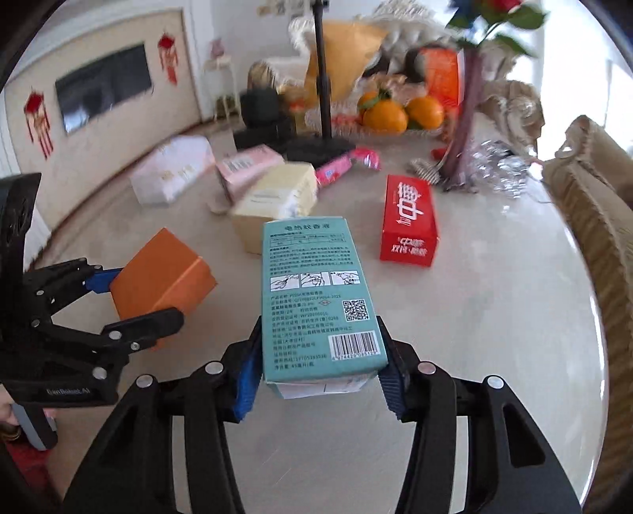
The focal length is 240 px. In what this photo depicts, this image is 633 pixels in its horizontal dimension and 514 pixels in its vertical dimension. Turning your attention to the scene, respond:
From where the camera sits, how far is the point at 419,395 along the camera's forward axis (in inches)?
2.53

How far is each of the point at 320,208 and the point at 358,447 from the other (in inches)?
8.95

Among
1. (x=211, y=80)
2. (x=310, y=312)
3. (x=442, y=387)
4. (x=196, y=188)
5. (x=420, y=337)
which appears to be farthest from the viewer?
(x=211, y=80)

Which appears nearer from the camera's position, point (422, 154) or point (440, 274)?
point (440, 274)

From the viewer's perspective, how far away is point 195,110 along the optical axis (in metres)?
2.590

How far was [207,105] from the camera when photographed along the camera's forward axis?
264.2cm

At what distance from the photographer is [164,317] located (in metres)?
0.111

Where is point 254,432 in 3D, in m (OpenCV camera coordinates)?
(-0.039, 0.102, 0.114)

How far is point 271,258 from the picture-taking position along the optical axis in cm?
10.3

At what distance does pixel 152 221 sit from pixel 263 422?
0.300 m

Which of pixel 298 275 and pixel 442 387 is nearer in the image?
pixel 442 387

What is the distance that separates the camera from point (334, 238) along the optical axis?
110 mm

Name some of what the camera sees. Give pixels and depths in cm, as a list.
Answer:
- teal box (317, 293): 9.1 cm

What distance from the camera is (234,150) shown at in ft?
1.393

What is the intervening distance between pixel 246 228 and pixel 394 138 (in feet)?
0.965

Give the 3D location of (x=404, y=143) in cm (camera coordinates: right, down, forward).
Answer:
(15.4, -21.5, 39.2)

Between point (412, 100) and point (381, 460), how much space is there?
470 mm

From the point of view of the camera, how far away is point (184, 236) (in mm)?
248
